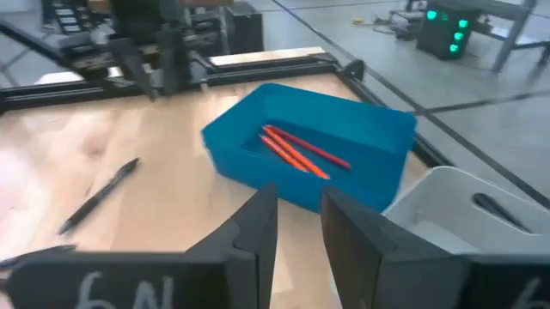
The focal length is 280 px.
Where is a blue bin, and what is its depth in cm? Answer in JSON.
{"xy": [363, 132], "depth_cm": 44.8}
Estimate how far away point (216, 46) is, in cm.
39.4
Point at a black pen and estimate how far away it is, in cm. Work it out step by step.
Location: (87, 209)
Edges: (59, 234), (137, 159)
Size in the image = sqrt((137 - 59)**2 + (234 - 159)**2) = 108 px
Physical size ~ 13.9 cm
Depth = focal length * physical size / size in the image = 280 * 13.9 / 108 = 36.0 cm
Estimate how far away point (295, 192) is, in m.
0.341
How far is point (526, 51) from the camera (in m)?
2.991
